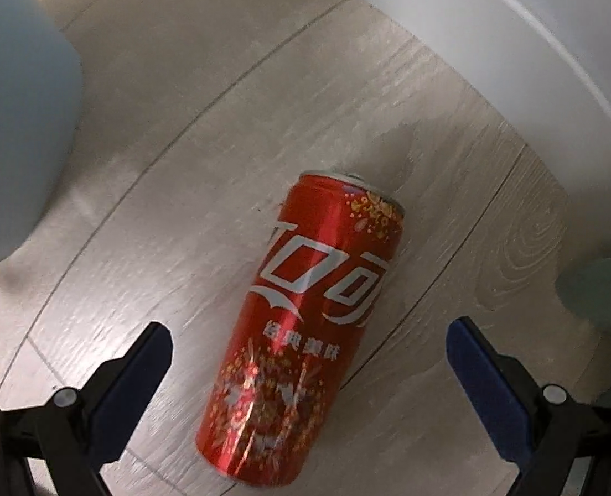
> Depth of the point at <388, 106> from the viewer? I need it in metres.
About 0.205 m.
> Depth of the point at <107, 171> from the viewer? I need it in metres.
About 0.189 m.
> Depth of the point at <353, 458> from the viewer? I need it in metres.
About 0.184 m.
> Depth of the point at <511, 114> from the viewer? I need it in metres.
About 0.199 m.
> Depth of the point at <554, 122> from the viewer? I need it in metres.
About 0.174 m.
